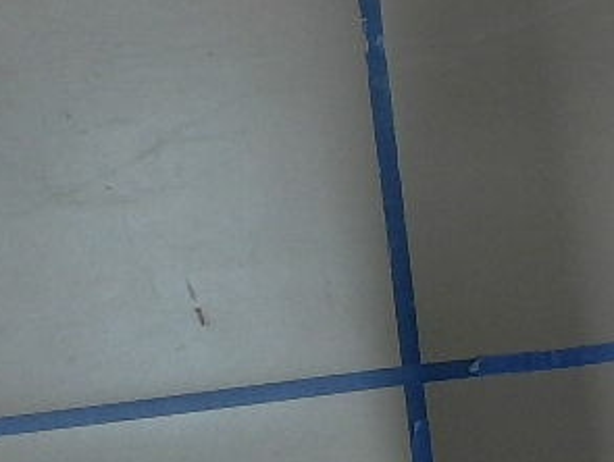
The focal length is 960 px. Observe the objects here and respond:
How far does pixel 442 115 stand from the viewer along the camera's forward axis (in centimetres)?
46.7

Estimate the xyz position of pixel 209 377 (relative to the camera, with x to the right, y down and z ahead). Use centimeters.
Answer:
(-5.0, 7.5, 49.9)

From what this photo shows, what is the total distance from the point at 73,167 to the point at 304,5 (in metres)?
0.138

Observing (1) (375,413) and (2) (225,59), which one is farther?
(1) (375,413)

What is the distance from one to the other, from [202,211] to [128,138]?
2.02 inches

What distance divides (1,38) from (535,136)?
264mm

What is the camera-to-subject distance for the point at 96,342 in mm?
496

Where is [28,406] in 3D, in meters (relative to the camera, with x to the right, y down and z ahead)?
(-0.143, 0.090, 0.504)

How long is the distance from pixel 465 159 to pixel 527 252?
58mm

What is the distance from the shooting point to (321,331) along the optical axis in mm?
493

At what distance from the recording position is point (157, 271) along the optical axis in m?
0.487

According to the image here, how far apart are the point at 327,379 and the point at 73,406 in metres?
0.131

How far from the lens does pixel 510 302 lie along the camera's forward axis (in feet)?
1.603

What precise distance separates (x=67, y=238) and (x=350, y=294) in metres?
0.144

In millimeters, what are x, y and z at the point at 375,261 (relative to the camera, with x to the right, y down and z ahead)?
(34, 15, 484)

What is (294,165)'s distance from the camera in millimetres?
473

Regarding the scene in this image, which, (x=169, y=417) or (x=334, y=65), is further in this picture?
(x=169, y=417)

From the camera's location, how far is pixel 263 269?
0.486 meters

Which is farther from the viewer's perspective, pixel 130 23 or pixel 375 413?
pixel 375 413

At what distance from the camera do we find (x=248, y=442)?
0.507m

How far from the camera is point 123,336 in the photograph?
49.5cm
